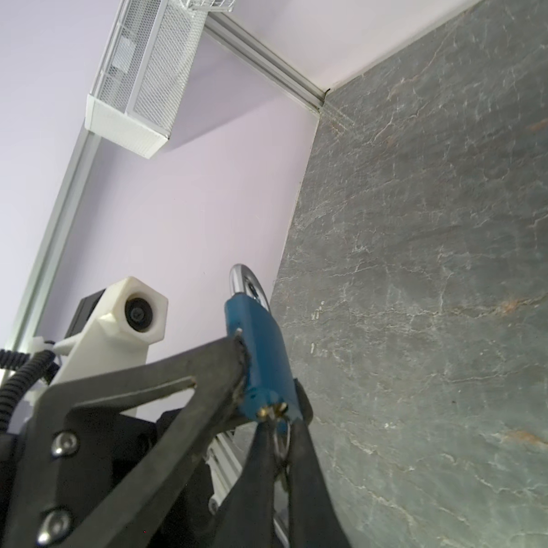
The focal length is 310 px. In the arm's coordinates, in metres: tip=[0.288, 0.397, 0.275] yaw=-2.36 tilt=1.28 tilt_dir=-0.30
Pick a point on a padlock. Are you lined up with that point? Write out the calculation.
Padlock: at (259, 355)
Where the gripper would land if it went straight down: (276, 439)
Offset right in the picture ≈ 0.003 m
Offset up in the picture ≈ 0.023 m
Picture right, in the arm's axes = (cos(yaw), sin(yaw)) = (cos(-2.36), sin(-2.36)) = (-0.710, -0.704)
Picture up, in the arm's axes = (-sin(yaw), cos(yaw)) = (0.704, -0.710)
Move = offset right × picture right + offset up × picture up = 0.003 × (-0.710, -0.704) + 0.023 × (0.704, -0.710) = (0.014, -0.018) m
New position = tip + move = (0.288, 0.397) + (0.014, -0.018) = (0.302, 0.379) m
Length of the move = √(0.014² + (-0.018)²) = 0.023 m
Lined up (within 0.02 m)? 0.023 ≥ 0.02, so no
